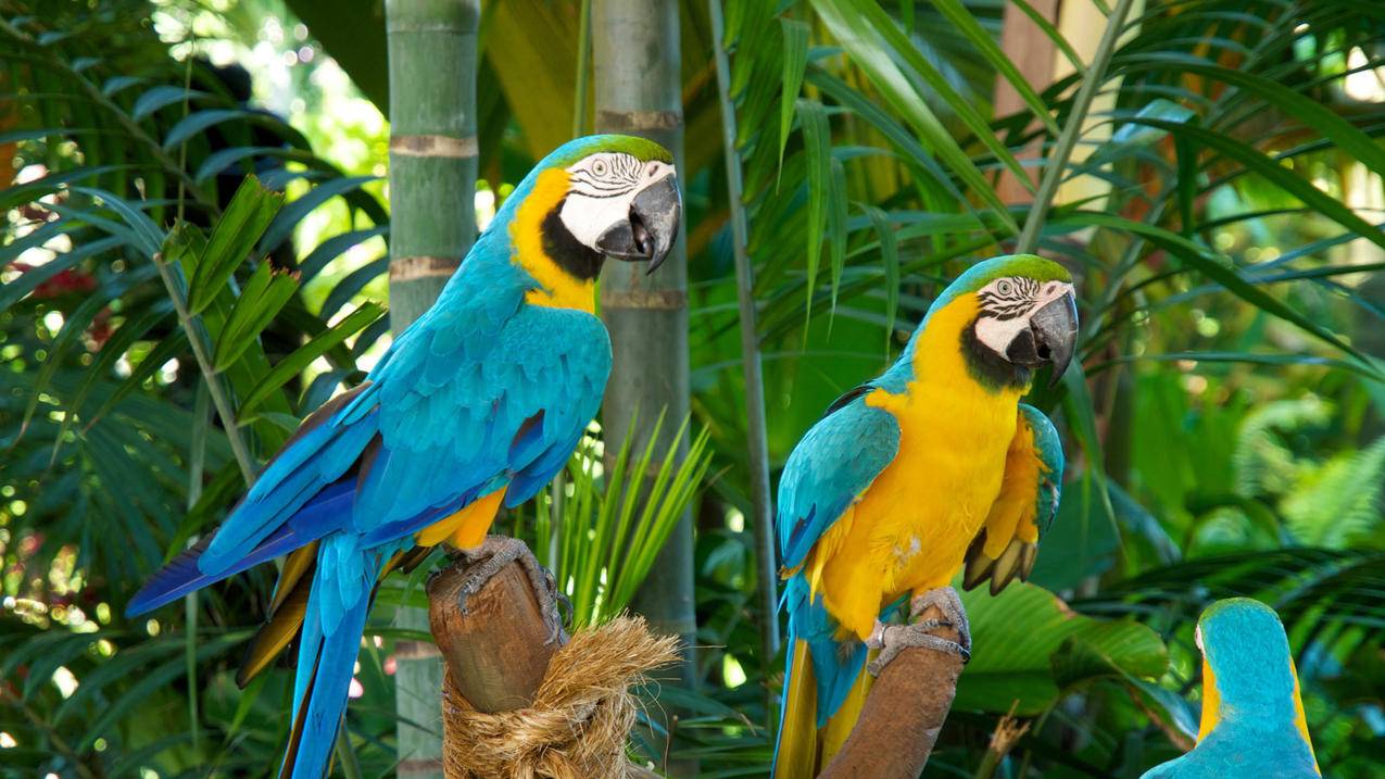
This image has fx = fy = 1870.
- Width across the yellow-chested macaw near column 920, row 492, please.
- 0.21 m
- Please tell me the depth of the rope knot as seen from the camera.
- 1.41 m
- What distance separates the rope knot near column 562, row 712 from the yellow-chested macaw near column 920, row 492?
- 0.36 m
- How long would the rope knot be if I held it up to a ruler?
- 0.20 m
